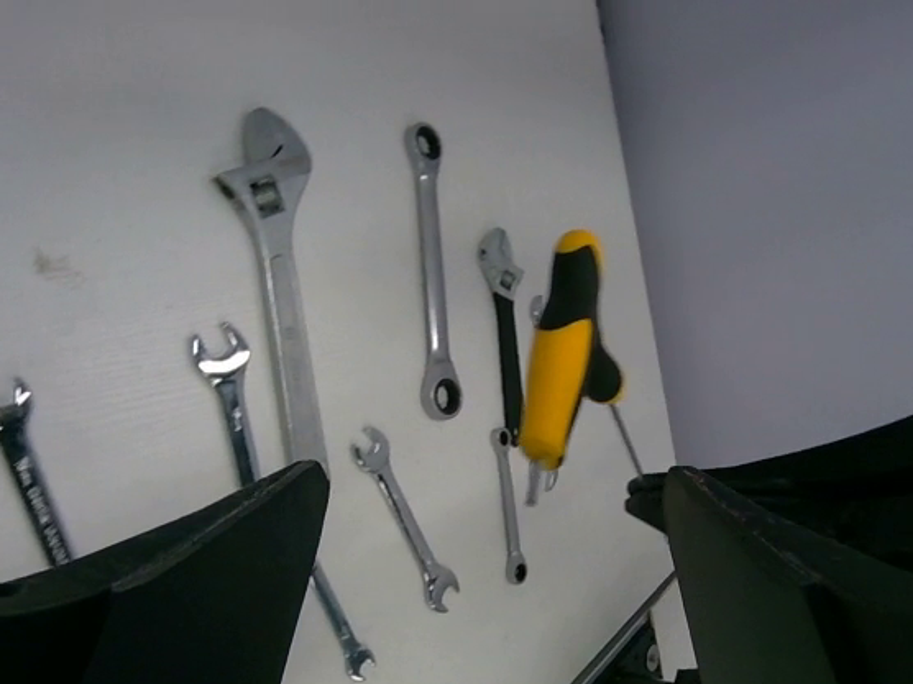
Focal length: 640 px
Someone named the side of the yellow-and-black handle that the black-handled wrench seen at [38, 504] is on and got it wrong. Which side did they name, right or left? right
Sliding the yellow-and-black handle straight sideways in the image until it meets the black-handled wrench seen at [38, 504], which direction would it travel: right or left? left
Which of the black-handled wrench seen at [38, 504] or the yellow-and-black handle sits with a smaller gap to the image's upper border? the yellow-and-black handle
